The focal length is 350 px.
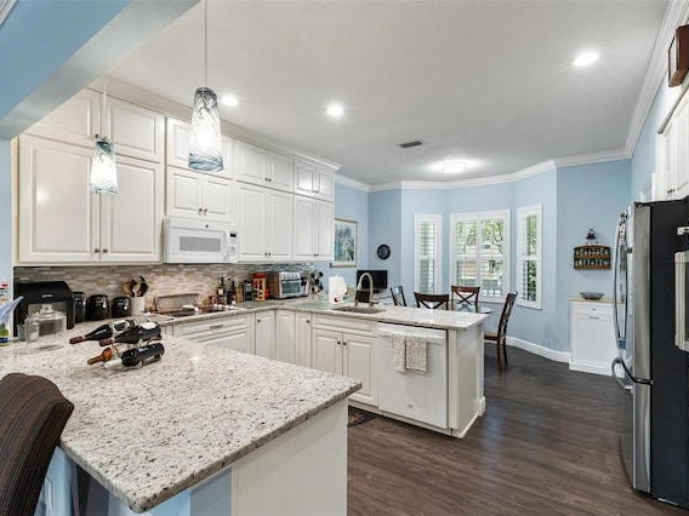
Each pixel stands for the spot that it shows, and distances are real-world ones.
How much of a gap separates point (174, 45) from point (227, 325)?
225 centimetres

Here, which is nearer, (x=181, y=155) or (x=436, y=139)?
(x=181, y=155)

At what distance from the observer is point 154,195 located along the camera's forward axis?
2.97 meters

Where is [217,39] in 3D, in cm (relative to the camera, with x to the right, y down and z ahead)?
(-80, -138, 222)

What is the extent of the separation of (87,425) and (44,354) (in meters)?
0.99

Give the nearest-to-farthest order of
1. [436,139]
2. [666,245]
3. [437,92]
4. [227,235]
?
[666,245], [437,92], [227,235], [436,139]

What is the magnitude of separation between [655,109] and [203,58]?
3519 millimetres

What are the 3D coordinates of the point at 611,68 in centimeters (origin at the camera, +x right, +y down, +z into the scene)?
(194, -138, 264)

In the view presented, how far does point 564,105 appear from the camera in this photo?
3.24 meters

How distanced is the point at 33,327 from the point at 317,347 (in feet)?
7.43

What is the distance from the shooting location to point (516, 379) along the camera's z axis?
13.8 feet

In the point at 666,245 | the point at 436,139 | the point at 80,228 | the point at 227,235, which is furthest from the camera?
the point at 436,139

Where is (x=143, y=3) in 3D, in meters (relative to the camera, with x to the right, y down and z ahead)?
(-0.59, -0.75, 1.03)

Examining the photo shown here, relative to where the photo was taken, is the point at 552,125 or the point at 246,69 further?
the point at 552,125

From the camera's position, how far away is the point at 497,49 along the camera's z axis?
2.35 metres

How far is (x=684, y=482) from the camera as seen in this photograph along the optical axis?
2.07 m

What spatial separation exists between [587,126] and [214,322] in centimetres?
422

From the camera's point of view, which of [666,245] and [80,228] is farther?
[80,228]

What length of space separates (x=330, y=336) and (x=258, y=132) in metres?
2.31

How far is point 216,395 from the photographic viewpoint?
1.20 meters

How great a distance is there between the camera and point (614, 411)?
338 cm

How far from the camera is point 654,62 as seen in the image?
2528 millimetres

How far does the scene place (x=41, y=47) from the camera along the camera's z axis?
1467mm
